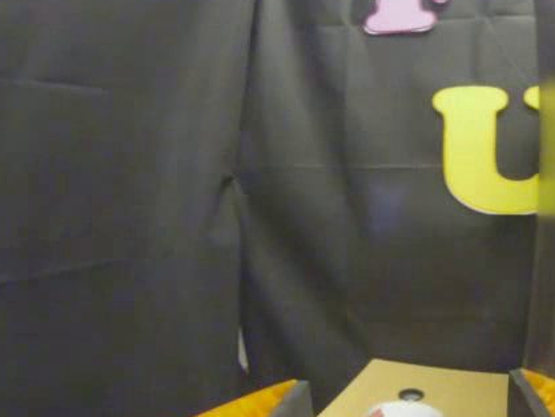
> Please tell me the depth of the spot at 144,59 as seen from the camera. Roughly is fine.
0.92 metres
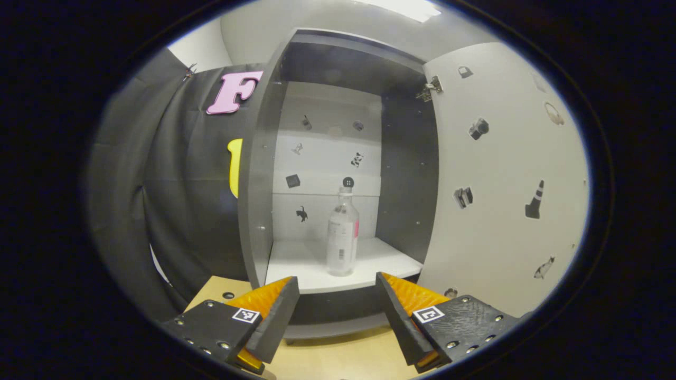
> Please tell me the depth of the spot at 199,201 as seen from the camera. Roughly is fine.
0.56 metres
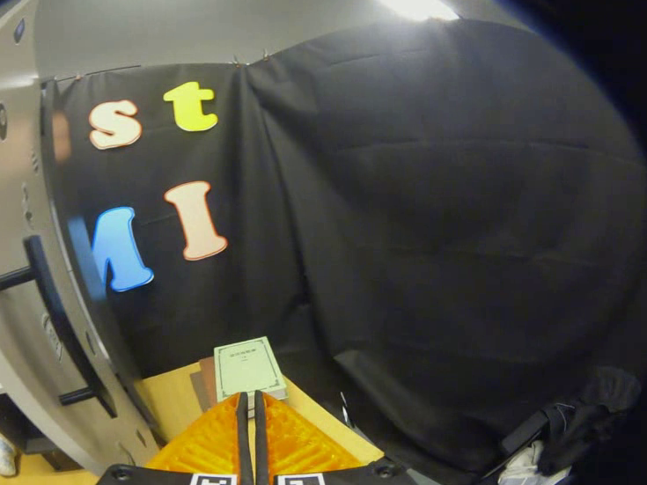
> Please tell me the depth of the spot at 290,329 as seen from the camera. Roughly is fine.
1.13 metres
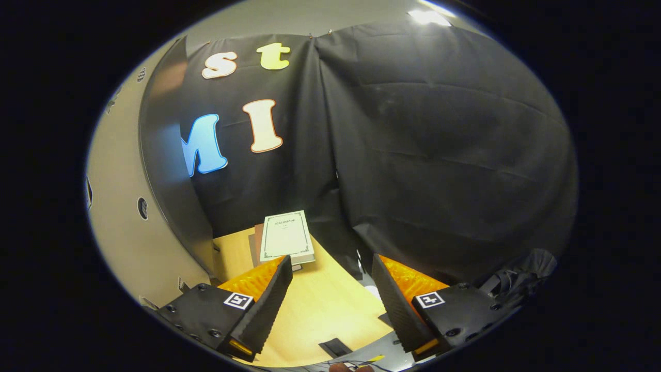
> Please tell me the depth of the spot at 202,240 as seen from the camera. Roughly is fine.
0.37 metres
